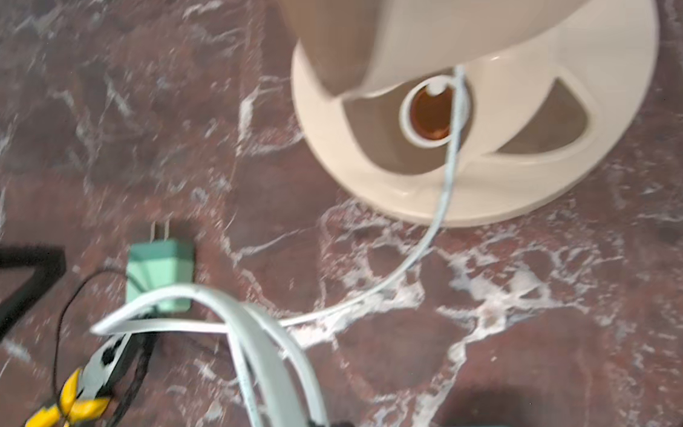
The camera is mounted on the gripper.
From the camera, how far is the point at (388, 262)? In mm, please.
263 millimetres
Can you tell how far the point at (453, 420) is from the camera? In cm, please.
23.3 centimetres
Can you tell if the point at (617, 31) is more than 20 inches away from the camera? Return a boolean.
false
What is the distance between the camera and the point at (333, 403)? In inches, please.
10.0 inches
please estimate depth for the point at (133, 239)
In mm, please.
324 millimetres
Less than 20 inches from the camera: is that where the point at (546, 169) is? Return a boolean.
true
